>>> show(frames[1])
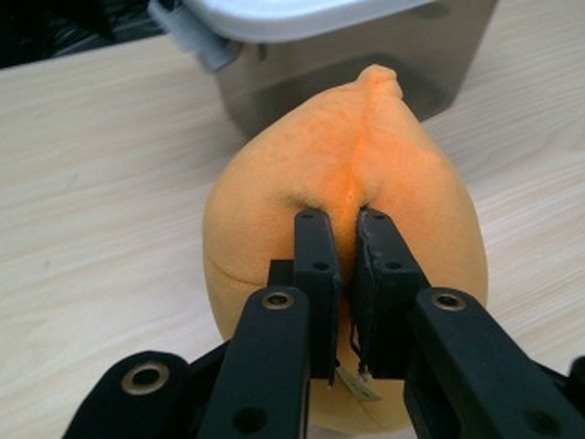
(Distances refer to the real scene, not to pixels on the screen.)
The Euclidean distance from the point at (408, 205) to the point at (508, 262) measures 19 cm.
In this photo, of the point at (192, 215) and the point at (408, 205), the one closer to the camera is the point at (408, 205).
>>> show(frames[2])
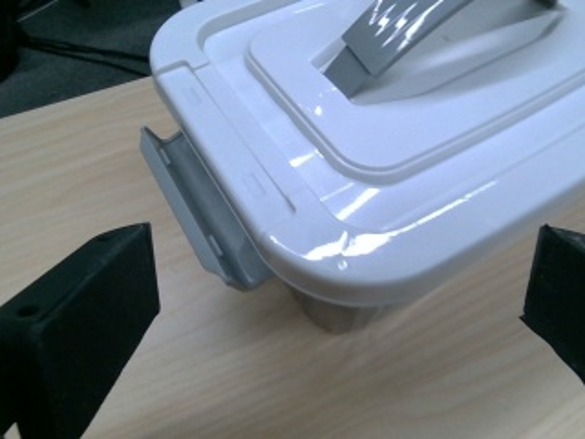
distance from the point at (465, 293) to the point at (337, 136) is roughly 16 cm
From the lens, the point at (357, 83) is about 16 cm away.
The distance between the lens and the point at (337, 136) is 15 cm.
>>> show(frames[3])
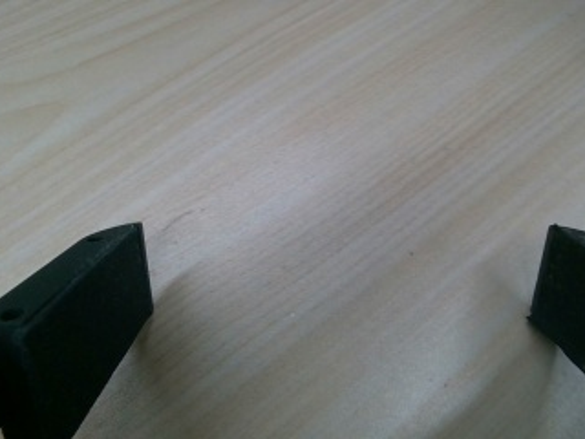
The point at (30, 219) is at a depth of 11 cm.
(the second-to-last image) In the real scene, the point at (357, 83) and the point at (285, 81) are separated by 3 cm, point to point.
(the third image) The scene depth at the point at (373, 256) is 11 cm.
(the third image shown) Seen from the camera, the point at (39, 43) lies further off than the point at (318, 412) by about 5 cm.
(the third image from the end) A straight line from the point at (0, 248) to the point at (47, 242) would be 3 cm long.
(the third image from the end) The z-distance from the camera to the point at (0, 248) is 29 cm.
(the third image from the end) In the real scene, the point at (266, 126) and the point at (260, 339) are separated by 24 cm, point to point.
